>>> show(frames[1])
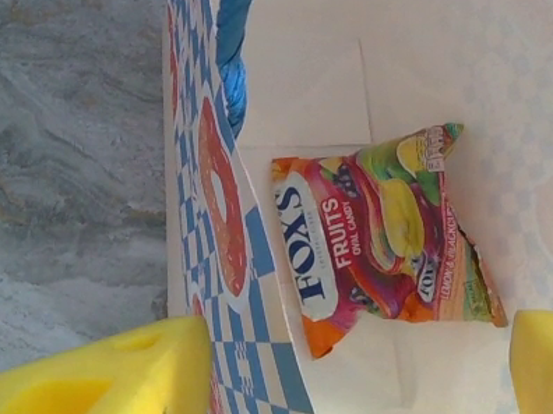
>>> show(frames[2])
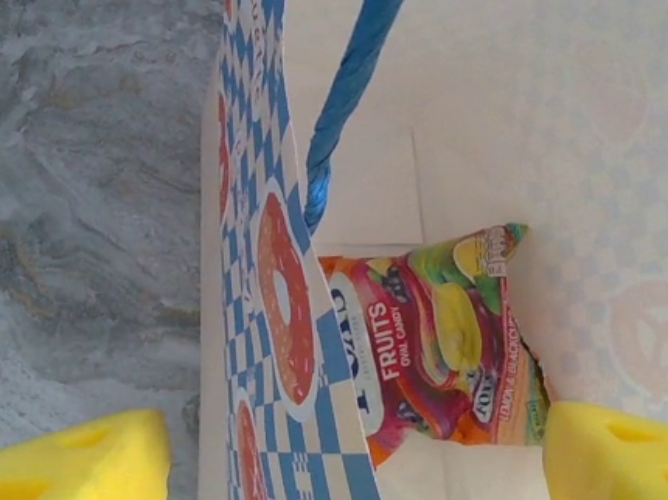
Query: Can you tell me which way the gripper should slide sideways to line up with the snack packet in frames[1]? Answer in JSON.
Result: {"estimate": "right"}
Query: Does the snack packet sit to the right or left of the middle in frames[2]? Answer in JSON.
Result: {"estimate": "right"}
